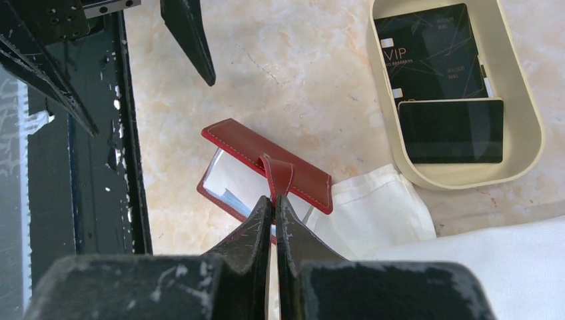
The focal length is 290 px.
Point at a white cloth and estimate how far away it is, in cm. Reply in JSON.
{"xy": [379, 218], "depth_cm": 23.7}
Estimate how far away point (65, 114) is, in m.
0.32
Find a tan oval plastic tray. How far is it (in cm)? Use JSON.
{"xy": [520, 150], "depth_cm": 22.8}
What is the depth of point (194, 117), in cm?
30.4
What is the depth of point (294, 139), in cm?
28.2
